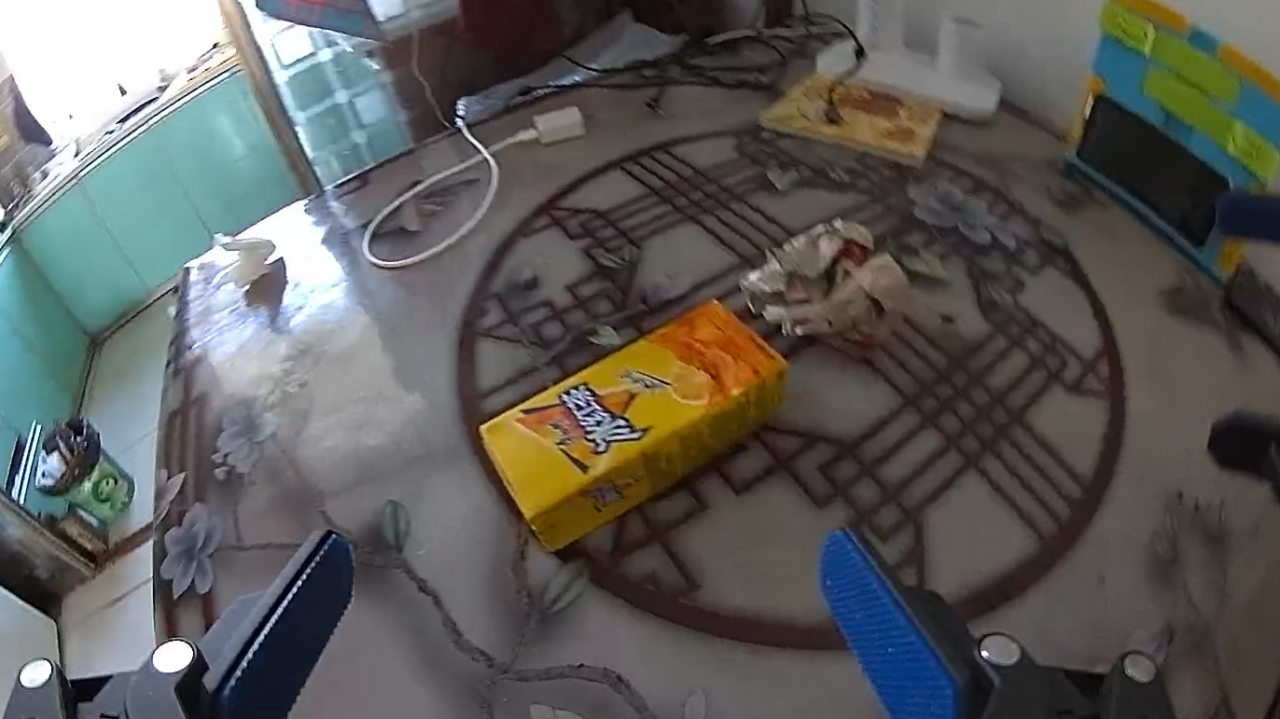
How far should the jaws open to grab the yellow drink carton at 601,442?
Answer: 6.6 centimeters
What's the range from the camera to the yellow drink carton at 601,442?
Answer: 23.6 centimeters
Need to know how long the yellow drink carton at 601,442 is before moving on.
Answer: 13.2 centimeters
